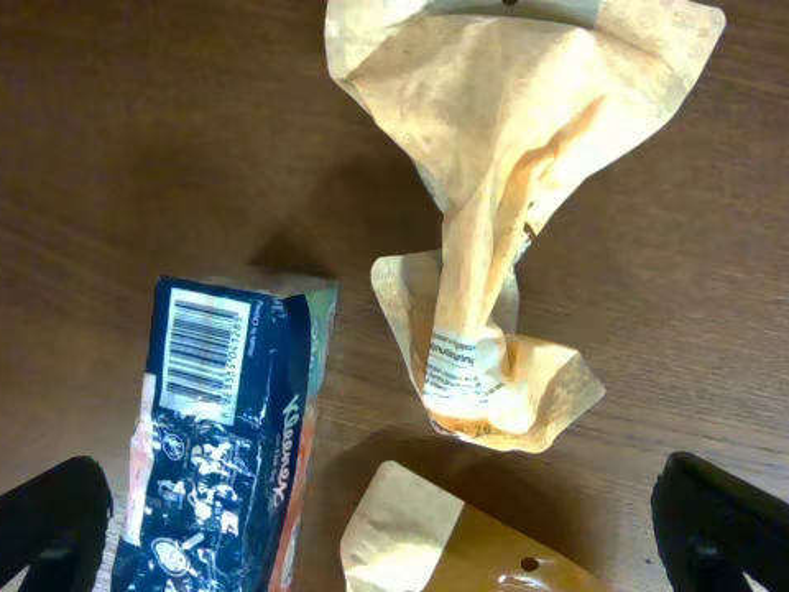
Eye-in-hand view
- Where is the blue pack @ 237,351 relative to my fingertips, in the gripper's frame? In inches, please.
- left by 2.2 in, down by 1.1 in and forward by 3.6 in
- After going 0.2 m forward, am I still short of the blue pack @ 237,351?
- no
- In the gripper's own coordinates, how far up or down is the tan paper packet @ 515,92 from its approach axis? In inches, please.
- up by 2.1 in
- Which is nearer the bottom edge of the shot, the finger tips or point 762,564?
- point 762,564
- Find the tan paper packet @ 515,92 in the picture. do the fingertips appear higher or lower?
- lower
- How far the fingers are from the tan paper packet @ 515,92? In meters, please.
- around 0.147 m
